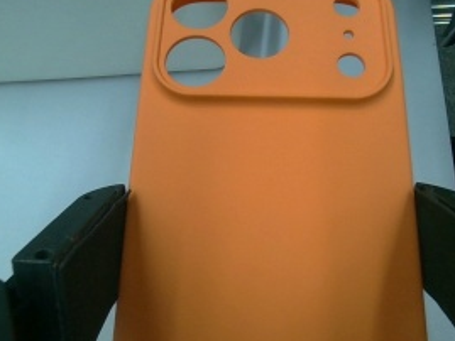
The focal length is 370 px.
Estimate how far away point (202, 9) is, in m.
0.219
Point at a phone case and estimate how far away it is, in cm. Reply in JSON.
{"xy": [271, 294], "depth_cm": 8.0}
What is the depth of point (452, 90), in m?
0.886
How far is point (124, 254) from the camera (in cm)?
8.5
